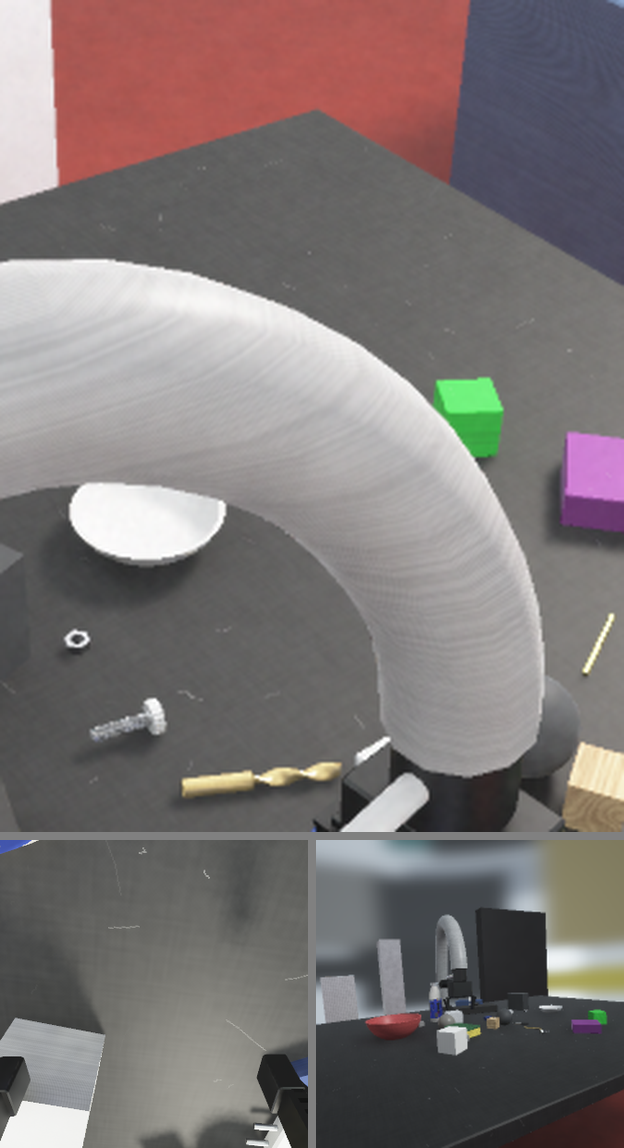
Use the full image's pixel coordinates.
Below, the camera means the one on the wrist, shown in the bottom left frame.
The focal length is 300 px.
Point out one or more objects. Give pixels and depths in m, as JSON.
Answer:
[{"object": "block", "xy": [49, 1091], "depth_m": 0.135}]

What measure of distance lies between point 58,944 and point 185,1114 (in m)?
0.148

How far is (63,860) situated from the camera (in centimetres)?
12.5

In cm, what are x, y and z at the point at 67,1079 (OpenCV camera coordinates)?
(-4.2, 4.1, 14.2)

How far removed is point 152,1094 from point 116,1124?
43 mm

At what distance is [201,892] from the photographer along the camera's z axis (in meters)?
0.131

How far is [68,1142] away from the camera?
0.144m

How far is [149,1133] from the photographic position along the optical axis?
0.745 ft

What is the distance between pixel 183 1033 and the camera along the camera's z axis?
174mm

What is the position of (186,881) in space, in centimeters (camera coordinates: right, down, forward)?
(1.4, -4.8, 12.9)

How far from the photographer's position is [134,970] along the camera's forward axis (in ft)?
0.499

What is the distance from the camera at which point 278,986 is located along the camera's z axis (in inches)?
6.17

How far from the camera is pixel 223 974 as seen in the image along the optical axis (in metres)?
0.153
